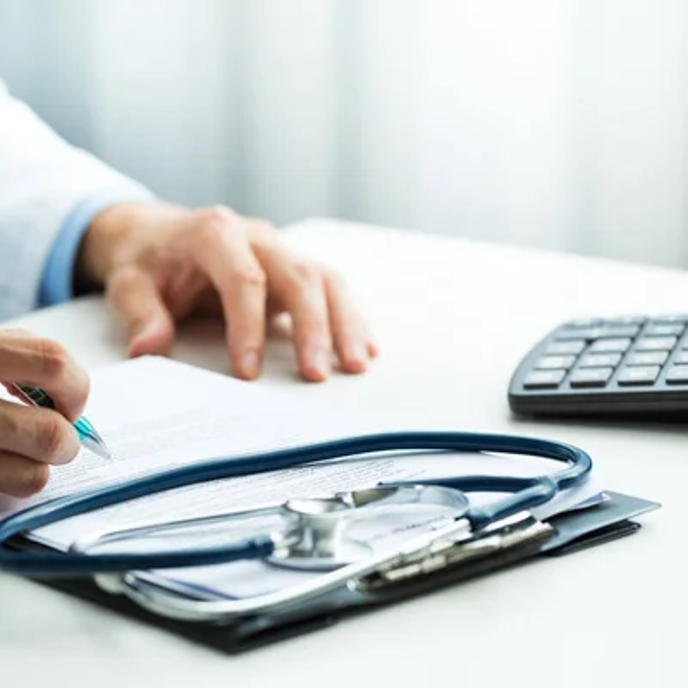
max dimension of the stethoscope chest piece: 0.084 m.
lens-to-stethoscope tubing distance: 1.080 m.
